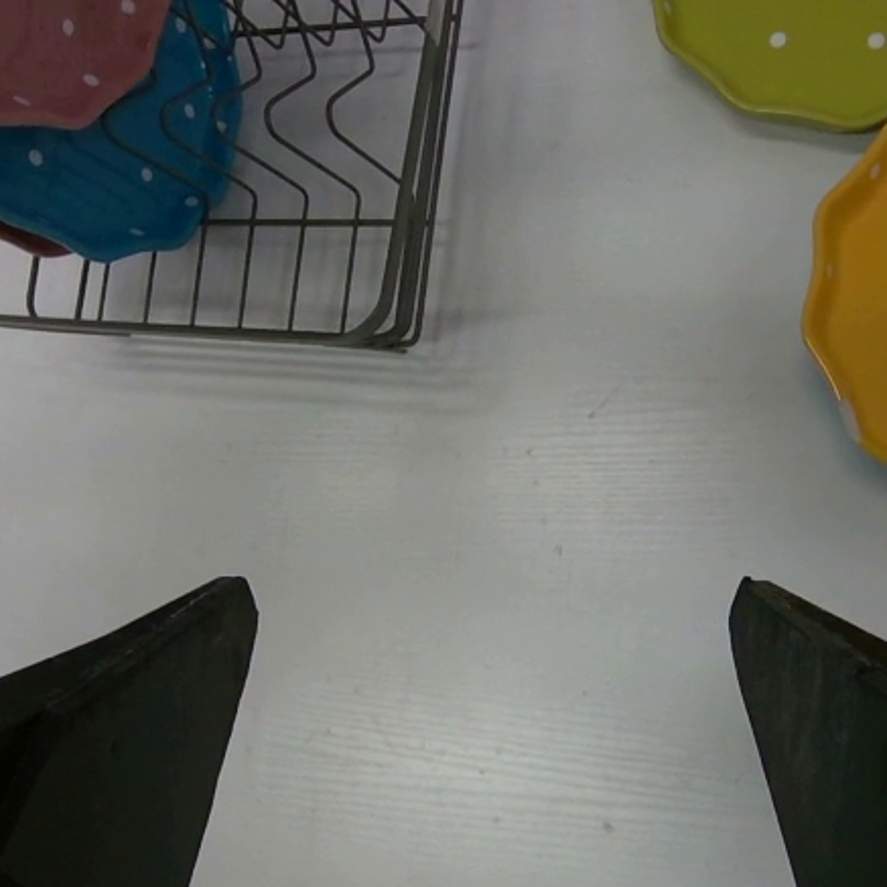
Q: If you stood in front of the camera facing into its lens, which hand would be on the side of the lime green plate at 833,61: right or left?
A: Left
Q: On a centred gripper, which side is a bumper pad against the lime green plate at 833,61 least needed, left or right?
A: Left
